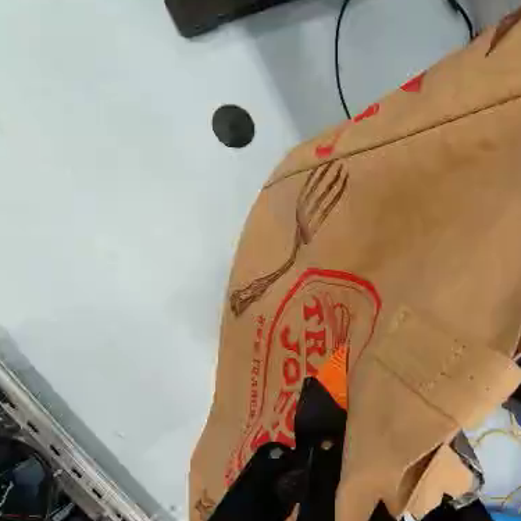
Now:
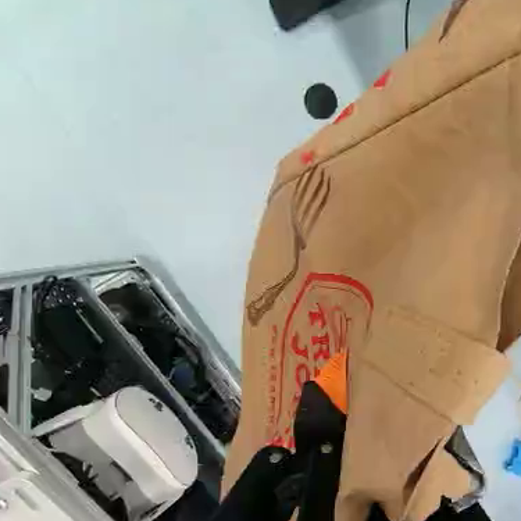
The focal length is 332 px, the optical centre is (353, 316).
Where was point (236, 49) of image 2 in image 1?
[118, 52]
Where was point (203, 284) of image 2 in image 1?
[65, 355]
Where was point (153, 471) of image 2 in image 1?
out of view
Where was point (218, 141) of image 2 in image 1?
[89, 165]
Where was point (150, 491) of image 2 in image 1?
out of view
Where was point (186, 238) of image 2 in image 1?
[38, 294]
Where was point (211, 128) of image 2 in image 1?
[79, 149]
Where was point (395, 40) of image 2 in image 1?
[324, 66]
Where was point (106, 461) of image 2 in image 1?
out of view
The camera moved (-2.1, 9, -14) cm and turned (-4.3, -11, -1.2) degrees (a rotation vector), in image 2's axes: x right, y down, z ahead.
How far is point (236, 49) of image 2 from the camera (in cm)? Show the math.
In image 1: (118, 52)
Lens distortion: too large to triangulate
Depth by eye ≈ 69.6 cm
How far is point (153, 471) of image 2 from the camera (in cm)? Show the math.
In image 1: out of view, so can't triangulate
Depth by eye ≈ 42.4 cm
